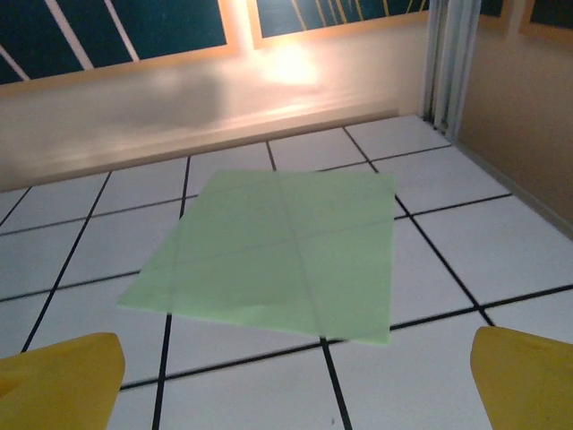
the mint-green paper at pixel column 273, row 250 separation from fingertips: 19.8cm
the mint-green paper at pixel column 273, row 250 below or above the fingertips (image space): above
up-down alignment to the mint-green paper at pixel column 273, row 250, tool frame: 8.0cm down
